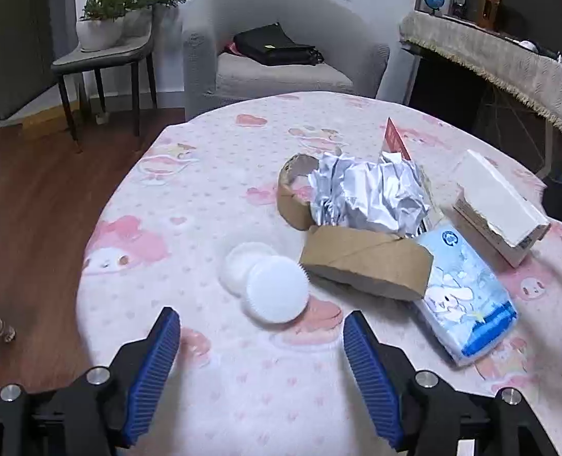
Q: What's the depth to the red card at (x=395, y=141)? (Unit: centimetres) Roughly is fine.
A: approx. 20 centimetres
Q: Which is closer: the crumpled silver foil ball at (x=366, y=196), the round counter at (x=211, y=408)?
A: the round counter
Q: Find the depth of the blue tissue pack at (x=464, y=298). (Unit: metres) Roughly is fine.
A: approx. 0.14 metres
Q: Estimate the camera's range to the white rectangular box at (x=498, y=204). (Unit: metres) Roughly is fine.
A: approx. 0.17 metres
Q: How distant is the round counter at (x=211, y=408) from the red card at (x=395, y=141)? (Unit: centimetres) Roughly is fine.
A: approx. 19 centimetres
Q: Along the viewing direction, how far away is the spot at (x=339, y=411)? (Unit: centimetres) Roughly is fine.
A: approx. 11 centimetres
